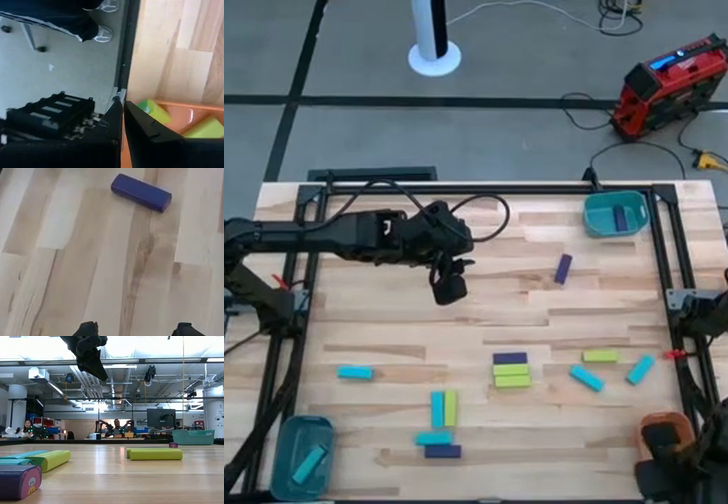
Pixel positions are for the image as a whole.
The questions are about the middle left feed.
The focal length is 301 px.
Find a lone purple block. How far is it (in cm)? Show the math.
Location: (141, 192)
Endpoints: (113, 180), (169, 204)
Apparent size = √((169 − 113)² + (204 − 180)²) = 61 px
True size ≈ 8.0 cm
Depth = focal length × true size / apparent size = 301 × 8.0 / 61 = 39.5 cm
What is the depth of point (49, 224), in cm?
39.5
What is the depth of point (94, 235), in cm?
37.7
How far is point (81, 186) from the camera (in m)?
0.410
